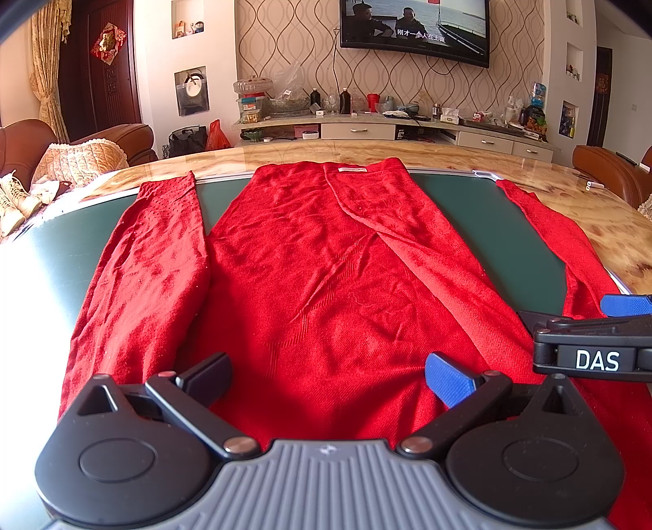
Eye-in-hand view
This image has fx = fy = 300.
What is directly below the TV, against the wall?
A long, cluttered sideboard
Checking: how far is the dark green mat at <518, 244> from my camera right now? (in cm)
26.0
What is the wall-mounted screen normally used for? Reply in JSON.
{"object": "television", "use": "watching programmes and videos"}
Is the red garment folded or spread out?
The red garment is spread out.
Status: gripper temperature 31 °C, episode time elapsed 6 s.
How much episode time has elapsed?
6 s
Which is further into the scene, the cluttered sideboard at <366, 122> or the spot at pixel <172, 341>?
cluttered sideboard at <366, 122>
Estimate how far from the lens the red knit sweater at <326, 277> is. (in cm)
21.4
